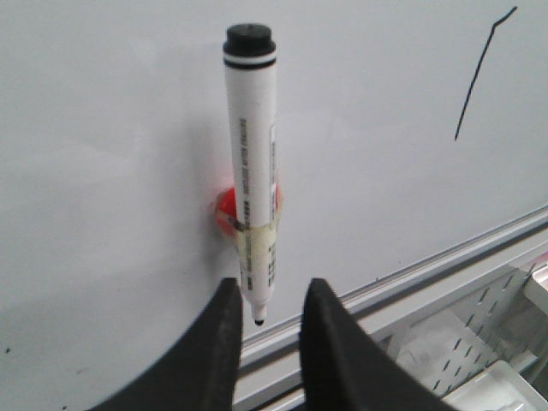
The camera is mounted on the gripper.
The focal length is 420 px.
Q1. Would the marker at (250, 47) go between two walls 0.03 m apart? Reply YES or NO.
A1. YES

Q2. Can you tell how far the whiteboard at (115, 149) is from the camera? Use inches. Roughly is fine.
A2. It's 6 in away.

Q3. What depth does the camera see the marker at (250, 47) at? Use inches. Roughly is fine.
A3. The depth is 5 in.

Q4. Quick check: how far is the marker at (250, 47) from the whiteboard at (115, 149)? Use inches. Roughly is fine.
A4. 2 in

